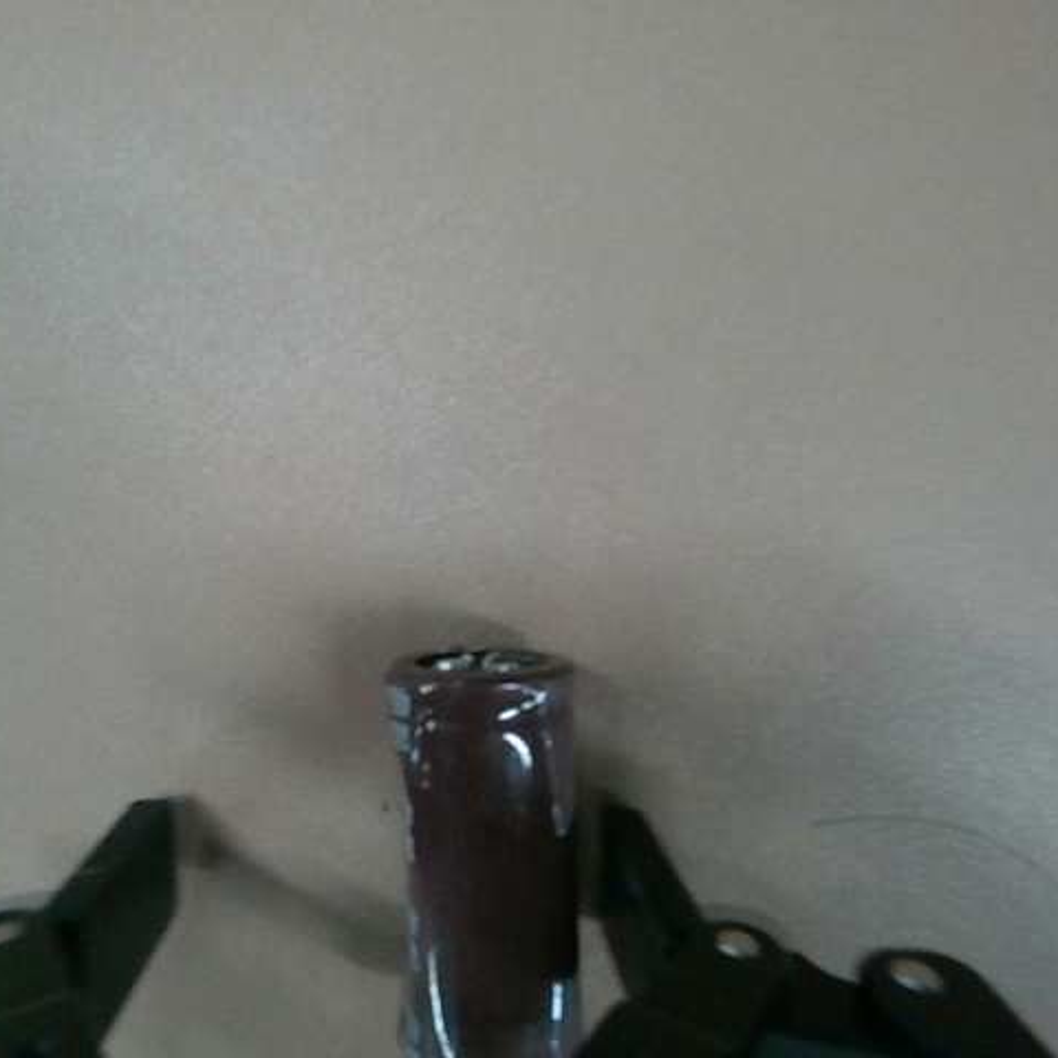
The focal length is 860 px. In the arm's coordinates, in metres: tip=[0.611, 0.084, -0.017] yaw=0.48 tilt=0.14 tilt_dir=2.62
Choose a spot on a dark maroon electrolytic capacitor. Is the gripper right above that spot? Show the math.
Dark maroon electrolytic capacitor: at (488, 862)
Going straight down, the gripper lands at: (385, 861)
Gap right in the picture ≈ 0.021 m
Gap up in the picture ≈ 0.014 m
Picture right, in the arm's axes = (cos(yaw), sin(yaw)) = (cos(0.48), sin(0.48)) = (0.887, 0.462)
Picture up, in the arm's axes = (-sin(yaw), cos(yaw)) = (-0.462, 0.887)
Move = gap right × picture right + gap up × picture up = 0.021 × (0.887, 0.462) + 0.014 × (-0.462, 0.887) = (0.012, 0.022) m
Target = tip + move = (0.611, 0.084) + (0.012, 0.022) = (0.623, 0.106) m
Length of the move = √(0.012² + 0.022²) = 0.025 m
Lined up (within 0.02 m)? 0.025 ≥ 0.02, so no
